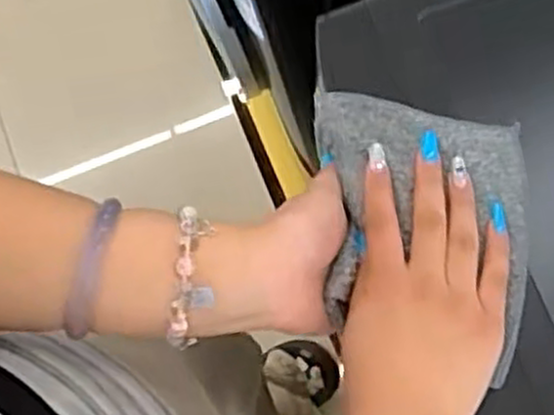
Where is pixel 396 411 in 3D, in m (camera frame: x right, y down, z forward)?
(0.061, 0.103, 0.377)

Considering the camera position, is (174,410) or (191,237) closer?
(191,237)

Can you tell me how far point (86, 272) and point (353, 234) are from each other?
0.493 feet

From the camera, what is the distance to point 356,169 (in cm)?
46.0

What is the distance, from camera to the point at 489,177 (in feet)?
1.455

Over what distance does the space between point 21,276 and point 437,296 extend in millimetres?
206

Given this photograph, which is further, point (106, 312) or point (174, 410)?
point (174, 410)

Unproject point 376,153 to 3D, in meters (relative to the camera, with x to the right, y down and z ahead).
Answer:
(0.061, -0.033, 0.455)

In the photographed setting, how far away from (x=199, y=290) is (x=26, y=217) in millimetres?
87

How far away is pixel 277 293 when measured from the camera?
1.332 ft

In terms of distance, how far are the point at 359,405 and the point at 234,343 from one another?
0.244 m

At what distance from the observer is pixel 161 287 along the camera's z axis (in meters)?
0.402

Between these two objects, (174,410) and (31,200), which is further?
(174,410)

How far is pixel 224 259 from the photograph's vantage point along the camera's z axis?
1.321 ft

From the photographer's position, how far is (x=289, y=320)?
16.54 inches

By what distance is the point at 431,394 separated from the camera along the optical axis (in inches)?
14.88

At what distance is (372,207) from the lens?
0.443 metres

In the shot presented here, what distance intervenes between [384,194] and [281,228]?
69mm

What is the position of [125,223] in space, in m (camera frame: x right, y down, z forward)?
(-0.074, 0.008, 0.406)

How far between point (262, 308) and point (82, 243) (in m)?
0.093

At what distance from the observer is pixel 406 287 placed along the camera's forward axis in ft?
1.372
